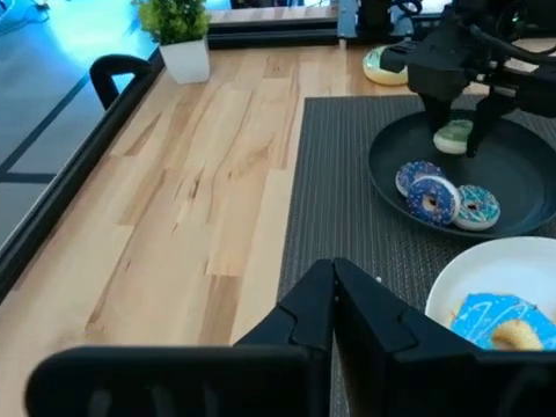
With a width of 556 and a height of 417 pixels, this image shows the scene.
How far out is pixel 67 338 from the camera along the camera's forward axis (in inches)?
12.87

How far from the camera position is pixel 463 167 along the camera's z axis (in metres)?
0.396

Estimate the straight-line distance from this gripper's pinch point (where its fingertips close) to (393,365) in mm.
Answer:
53

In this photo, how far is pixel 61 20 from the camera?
3.534 meters

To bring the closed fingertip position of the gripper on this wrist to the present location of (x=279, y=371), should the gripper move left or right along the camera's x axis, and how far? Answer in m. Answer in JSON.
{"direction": "left", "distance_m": 0.017}

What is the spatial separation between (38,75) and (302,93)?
9.567 feet

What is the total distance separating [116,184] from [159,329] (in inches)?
8.36

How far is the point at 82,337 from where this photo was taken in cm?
32.6

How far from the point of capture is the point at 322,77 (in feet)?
1.907

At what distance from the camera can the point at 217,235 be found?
385 mm

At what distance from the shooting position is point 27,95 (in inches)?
101.10

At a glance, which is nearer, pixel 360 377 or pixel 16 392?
pixel 360 377

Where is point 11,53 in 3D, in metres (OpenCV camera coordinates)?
(-2.123, -1.232, 3.107)

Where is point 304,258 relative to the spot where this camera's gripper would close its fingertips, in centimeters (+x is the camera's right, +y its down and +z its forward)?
(0.8, 2.7, 24.3)

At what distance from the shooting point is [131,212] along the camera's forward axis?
0.425 metres

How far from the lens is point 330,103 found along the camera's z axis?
0.527 m

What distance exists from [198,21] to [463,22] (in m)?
0.374

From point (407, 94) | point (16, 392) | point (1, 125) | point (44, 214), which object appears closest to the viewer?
point (16, 392)

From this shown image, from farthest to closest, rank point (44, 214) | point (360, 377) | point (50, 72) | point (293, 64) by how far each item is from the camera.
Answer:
point (50, 72), point (293, 64), point (44, 214), point (360, 377)

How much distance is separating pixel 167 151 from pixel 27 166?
1.903 m

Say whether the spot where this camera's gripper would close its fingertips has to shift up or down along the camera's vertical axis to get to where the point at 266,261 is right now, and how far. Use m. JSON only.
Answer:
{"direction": "down", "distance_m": 0.029}

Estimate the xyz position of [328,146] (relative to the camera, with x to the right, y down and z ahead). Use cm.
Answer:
(6.3, -7.6, 46.1)

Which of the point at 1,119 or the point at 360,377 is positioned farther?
the point at 1,119

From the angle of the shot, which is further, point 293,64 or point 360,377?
point 293,64

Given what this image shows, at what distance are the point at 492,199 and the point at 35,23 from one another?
4334 millimetres

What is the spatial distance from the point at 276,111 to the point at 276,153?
0.093 metres

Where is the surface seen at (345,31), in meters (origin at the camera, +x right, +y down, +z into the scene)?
(0.116, -0.301, 0.634)
